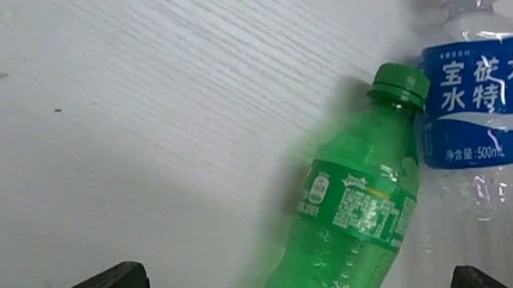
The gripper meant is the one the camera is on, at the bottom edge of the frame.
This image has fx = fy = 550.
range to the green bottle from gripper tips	128 mm
